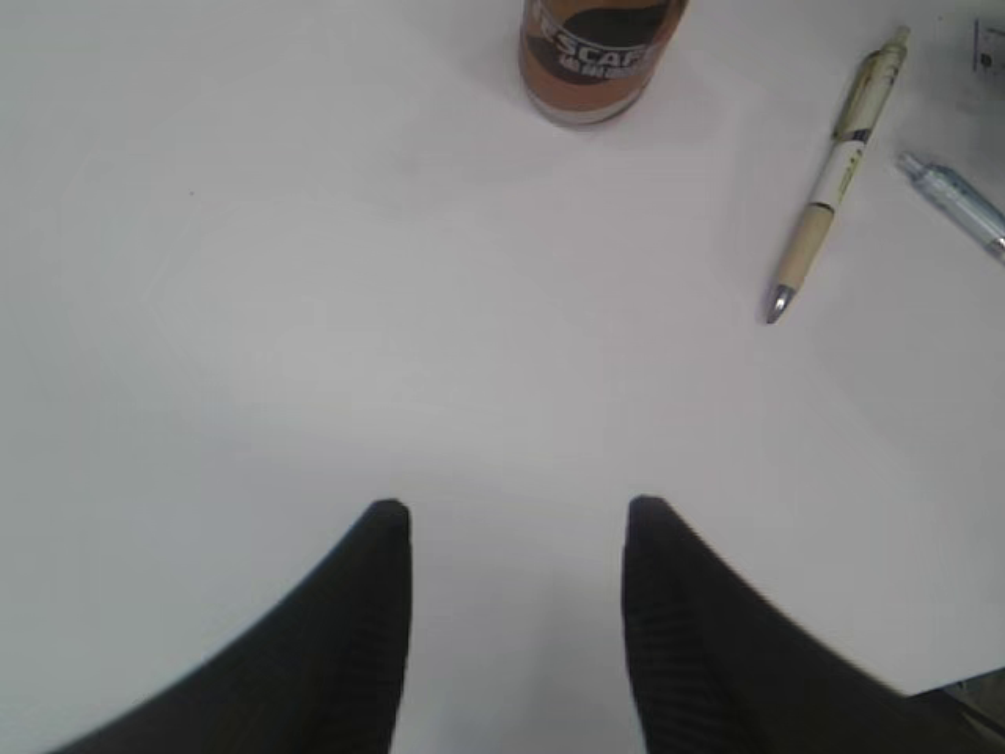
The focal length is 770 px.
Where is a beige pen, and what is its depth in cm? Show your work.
Position in the image: (833, 165)
Edges: (769, 322), (893, 36)
Size in pixels = sqrt((893 - 769)**2 + (322 - 36)**2) = 312 px
True size ~ 14.1 cm
Distance from the camera = focal length * true size / size in pixels = 770 * 14.1 / 312 = 34.8 cm
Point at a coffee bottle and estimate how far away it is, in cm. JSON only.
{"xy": [597, 54], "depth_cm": 27.4}
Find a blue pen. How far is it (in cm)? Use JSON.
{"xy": [961, 209], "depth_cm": 34.1}
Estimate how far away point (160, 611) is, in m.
0.298
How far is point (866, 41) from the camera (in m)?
0.353
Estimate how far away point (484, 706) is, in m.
0.301
